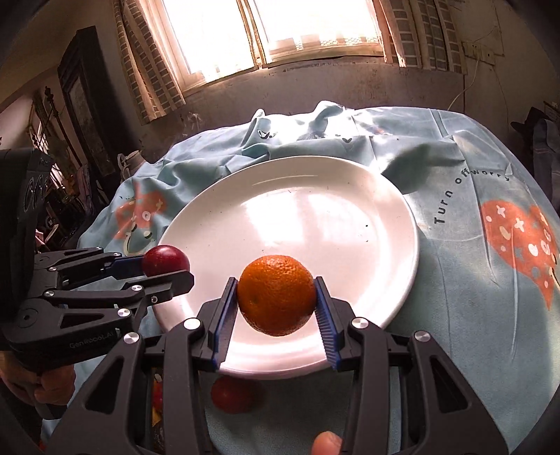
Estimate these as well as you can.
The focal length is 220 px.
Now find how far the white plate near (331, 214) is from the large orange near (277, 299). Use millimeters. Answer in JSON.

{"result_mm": 147}

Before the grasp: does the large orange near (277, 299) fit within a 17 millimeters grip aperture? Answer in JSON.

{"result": false}

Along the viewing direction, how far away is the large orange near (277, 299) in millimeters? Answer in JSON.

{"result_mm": 95}

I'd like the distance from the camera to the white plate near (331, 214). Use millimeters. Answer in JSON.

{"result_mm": 222}

